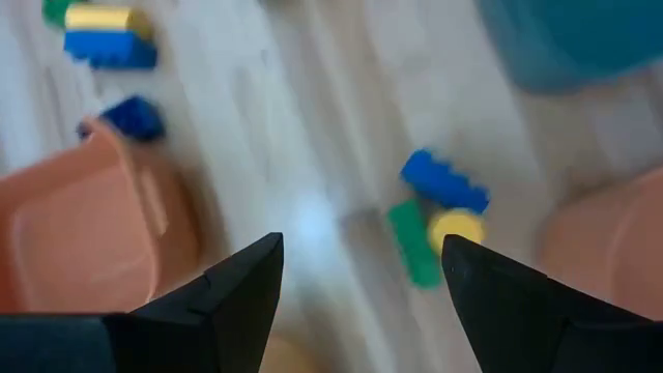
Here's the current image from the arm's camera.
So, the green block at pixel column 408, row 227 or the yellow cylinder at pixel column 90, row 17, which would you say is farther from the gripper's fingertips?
yellow cylinder

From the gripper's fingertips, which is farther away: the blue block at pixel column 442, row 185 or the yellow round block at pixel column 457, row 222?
blue block

